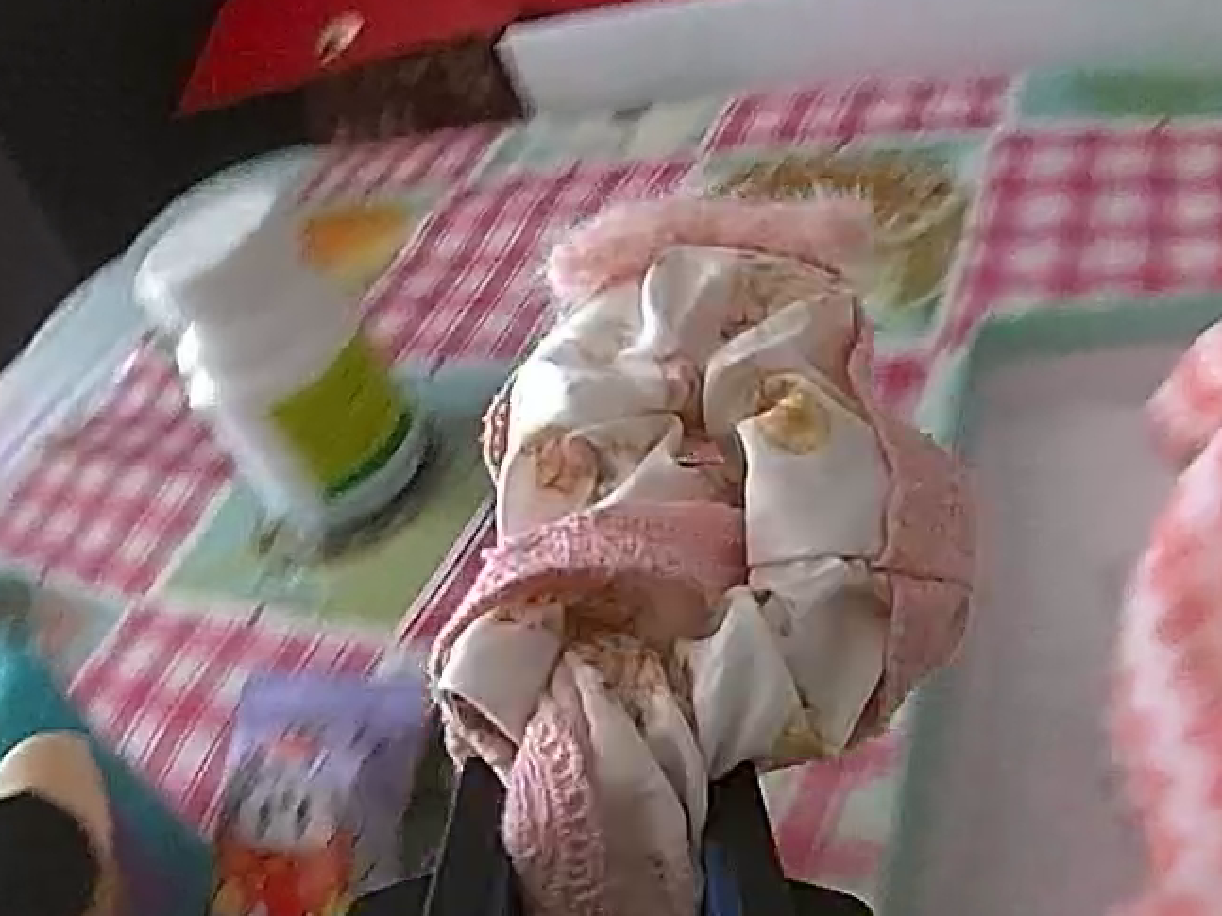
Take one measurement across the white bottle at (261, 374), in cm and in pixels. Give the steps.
Physical span ≈ 5.7 cm
Edge pixels: (203, 414), (357, 311)
Apparent span = √((357 − 203)² + (414 − 311)²) = 185 px
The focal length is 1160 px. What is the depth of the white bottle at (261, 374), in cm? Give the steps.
Depth = focal length × physical span / apparent span = 1160 × 5.7 / 185 = 35.7 cm
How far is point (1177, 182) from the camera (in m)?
0.337
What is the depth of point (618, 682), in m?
0.113
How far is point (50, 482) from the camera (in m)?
0.461
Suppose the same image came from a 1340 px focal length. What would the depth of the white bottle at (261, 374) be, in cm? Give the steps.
Depth = focal length × physical span / apparent span = 1340 × 5.7 / 185 = 41.3 cm
